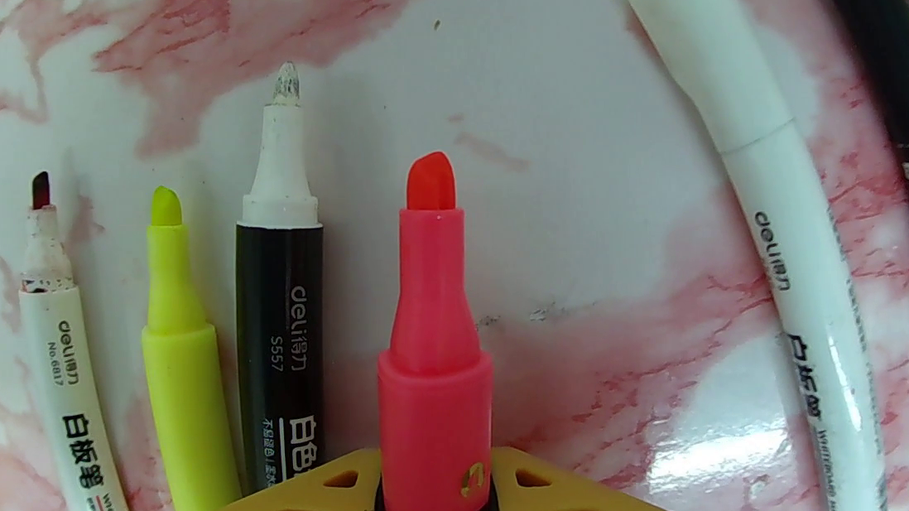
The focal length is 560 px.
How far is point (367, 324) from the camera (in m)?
0.096
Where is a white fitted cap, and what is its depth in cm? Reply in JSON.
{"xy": [682, 7], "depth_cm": 7.8}
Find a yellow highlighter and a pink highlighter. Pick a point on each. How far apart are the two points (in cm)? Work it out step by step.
Yellow highlighter: at (181, 339), depth ~ 9.0 cm
Pink highlighter: at (434, 297), depth ~ 6.6 cm
Difference across the image ~ 4.7 cm
Depth difference = 9.0 - 6.6 = 2.4 cm
Distance = sqrt(difference across the image**2 + depth difference**2) = sqrt(4.7**2 + 2.4**2) = 5.3 cm
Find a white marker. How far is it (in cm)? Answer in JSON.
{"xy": [57, 322], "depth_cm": 9.6}
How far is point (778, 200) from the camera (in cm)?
7.5
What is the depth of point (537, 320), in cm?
9.2
